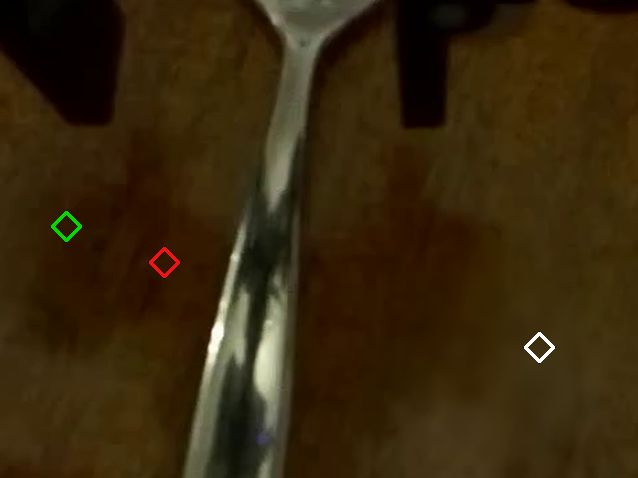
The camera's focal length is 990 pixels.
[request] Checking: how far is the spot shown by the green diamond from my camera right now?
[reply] approximately 18.4cm
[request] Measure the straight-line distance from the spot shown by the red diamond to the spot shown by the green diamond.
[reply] approximately 1.9cm
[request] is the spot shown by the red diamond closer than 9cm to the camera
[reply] no
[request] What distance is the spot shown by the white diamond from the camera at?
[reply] approximately 17.3cm
